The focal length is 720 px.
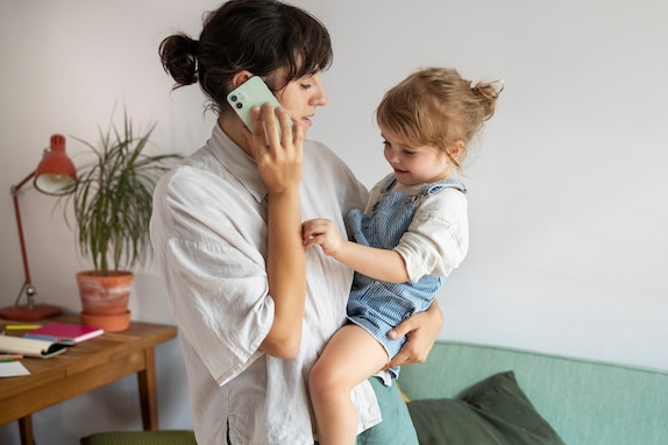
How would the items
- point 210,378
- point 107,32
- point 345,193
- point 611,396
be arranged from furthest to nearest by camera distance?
point 107,32, point 611,396, point 345,193, point 210,378

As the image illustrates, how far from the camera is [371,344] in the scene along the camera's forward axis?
50.0 inches

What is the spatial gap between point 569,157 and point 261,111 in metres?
1.32

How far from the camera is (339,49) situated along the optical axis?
241 centimetres

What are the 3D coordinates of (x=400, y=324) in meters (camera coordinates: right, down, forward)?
(0.13, 0.19, 1.36)

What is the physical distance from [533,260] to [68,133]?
1.87 metres

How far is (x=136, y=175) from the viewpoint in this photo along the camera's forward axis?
8.98ft

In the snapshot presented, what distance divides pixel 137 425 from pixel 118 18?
160 centimetres

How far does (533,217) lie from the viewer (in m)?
2.24

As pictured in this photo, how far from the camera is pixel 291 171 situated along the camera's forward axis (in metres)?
1.14

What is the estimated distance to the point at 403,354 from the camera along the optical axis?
134cm

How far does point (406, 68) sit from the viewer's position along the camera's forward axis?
7.65 ft

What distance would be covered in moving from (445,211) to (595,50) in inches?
42.1

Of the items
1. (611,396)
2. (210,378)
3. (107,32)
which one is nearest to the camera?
(210,378)

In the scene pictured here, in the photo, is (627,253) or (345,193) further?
(627,253)

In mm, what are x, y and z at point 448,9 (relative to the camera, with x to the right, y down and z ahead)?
(359, -664, 2262)

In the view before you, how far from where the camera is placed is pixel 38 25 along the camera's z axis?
2.91 m

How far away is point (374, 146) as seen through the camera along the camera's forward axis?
241 cm

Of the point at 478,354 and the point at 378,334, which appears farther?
the point at 478,354

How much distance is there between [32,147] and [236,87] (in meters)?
2.08

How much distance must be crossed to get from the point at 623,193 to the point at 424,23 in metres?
0.81

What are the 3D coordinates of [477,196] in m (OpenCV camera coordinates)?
(0.46, -0.08, 2.29)

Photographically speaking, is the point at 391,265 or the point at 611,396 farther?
the point at 611,396
